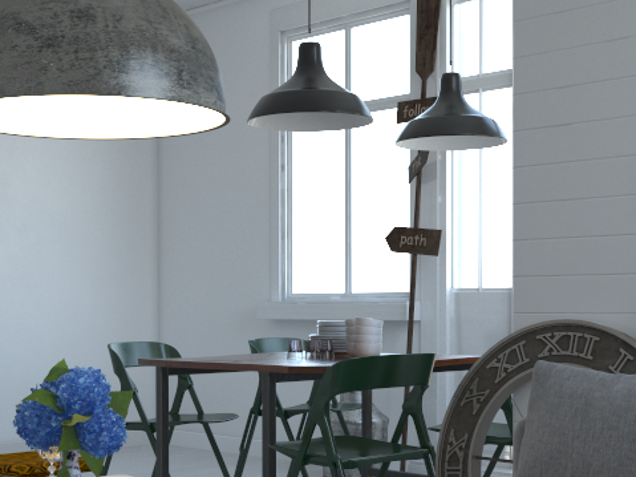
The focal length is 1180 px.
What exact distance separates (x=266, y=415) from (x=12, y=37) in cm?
326

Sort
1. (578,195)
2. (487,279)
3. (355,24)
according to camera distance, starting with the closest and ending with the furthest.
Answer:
(578,195) < (487,279) < (355,24)

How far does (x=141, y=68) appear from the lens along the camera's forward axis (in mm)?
2255

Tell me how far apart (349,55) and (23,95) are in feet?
22.1

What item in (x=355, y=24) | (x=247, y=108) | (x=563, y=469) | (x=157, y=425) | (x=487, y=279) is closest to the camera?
(x=563, y=469)

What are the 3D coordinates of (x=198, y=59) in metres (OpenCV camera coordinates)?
(-0.24, -0.36, 2.37)

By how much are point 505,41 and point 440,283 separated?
1.64m

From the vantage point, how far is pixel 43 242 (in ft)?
30.7

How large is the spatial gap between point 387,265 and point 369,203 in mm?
474

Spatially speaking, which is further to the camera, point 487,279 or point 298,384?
point 298,384

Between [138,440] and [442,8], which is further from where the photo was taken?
[138,440]

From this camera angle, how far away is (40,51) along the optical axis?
7.29 feet

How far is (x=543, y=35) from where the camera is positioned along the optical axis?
484 centimetres

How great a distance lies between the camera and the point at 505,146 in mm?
7850

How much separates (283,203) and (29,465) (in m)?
4.80

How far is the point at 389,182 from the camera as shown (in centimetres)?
851

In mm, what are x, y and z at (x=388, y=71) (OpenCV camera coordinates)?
(495, -1186, 8568)

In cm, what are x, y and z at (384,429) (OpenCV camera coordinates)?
(44, 127, 781)

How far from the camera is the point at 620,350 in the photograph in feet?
14.5

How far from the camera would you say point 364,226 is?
8.66 m

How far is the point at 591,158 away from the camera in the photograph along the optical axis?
4.66 m

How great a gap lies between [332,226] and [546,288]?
4.19 metres

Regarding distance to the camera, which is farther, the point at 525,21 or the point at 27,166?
the point at 27,166
